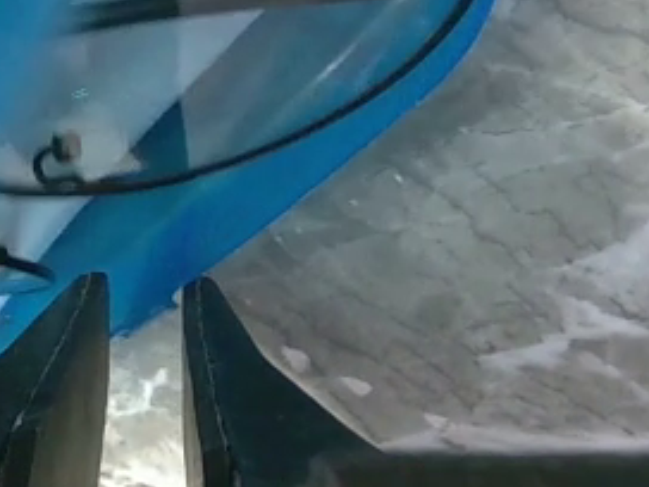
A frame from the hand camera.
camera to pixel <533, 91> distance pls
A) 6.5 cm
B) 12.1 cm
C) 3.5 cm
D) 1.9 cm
B

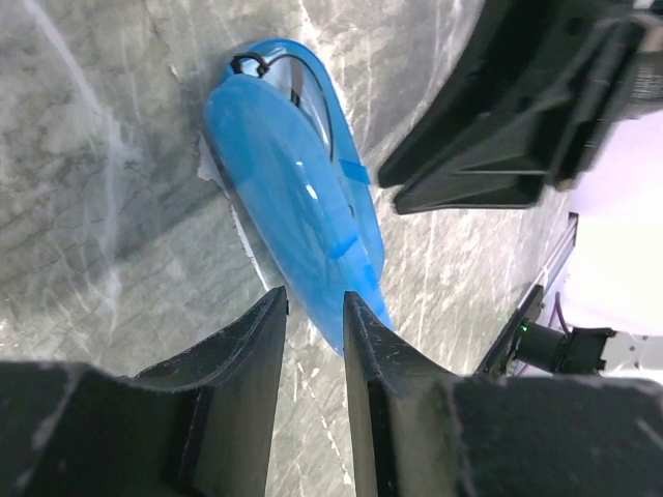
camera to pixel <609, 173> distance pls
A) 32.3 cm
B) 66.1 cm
B

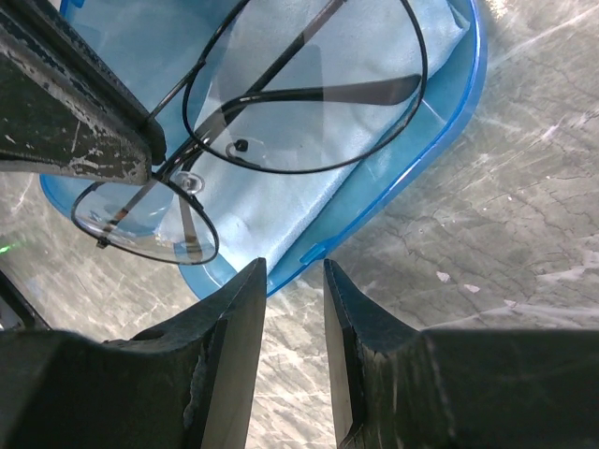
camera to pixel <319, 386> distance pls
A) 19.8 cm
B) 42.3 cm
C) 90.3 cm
A

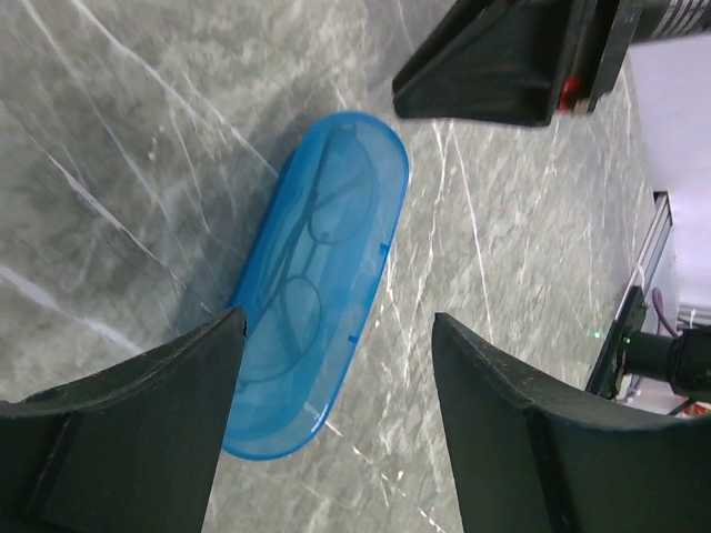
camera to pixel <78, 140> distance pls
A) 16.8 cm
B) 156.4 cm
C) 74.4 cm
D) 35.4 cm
A

